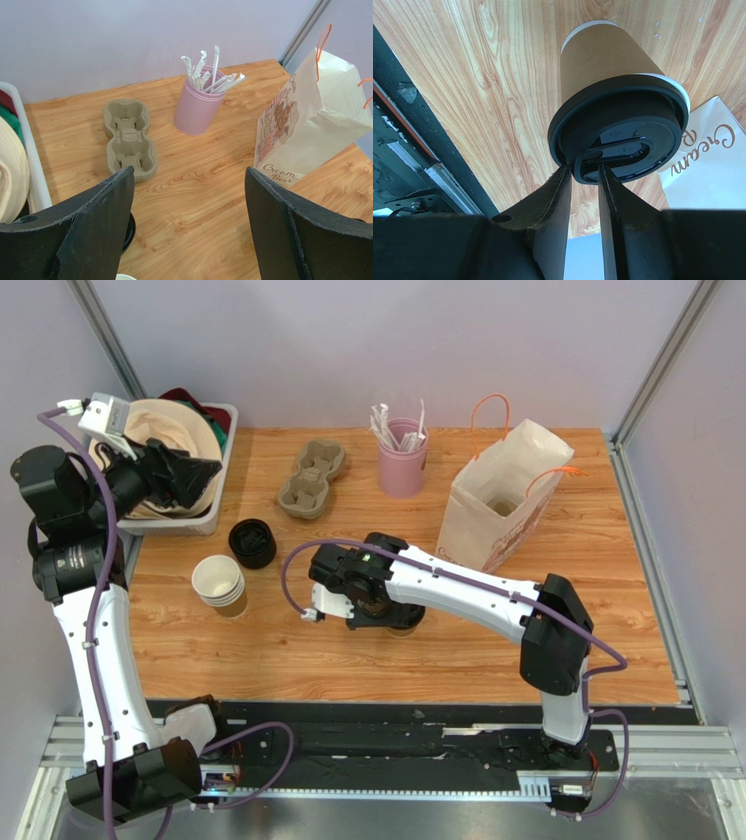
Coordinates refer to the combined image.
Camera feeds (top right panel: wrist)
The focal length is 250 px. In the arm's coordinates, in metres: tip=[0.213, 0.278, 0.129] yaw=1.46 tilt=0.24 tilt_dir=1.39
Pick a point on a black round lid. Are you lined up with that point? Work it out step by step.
Black round lid: pixel (631, 111)
Where the gripper would land: (582, 163)
Offset right in the picture ≈ 0.026 m
Offset up in the picture ≈ 0.036 m
Picture right, in the arm's axes = (cos(yaw), sin(yaw)) = (cos(1.46), sin(1.46)) = (0.111, 0.994)
Picture up, in the arm's axes = (-sin(yaw), cos(yaw)) = (-0.994, 0.111)
Move = offset right × picture right + offset up × picture up = 0.026 × (0.111, 0.994) + 0.036 × (-0.994, 0.111) = (-0.033, 0.030) m
Target = tip + move = (0.213, 0.278) + (-0.033, 0.030) = (0.180, 0.308) m
Distance to move = √((-0.033)² + 0.030²) = 0.045 m
Lined up (within 0.02 m)? 0.045 ≥ 0.02, so no
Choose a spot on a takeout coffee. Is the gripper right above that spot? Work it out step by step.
Takeout coffee: pixel (601, 64)
Where the gripper would land: (582, 163)
Offset right in the picture ≈ 0.021 m
Offset up in the picture ≈ 0.041 m
Picture right, in the arm's axes = (cos(yaw), sin(yaw)) = (cos(1.46), sin(1.46)) = (0.111, 0.994)
Picture up, in the arm's axes = (-sin(yaw), cos(yaw)) = (-0.994, 0.111)
Move = offset right × picture right + offset up × picture up = 0.021 × (0.111, 0.994) + 0.041 × (-0.994, 0.111) = (-0.038, 0.025) m
Target = tip + move = (0.213, 0.278) + (-0.038, 0.025) = (0.175, 0.303) m
Distance to move = √((-0.038)² + 0.025²) = 0.045 m
Lined up (within 0.02 m)? 0.045 ≥ 0.02, so no
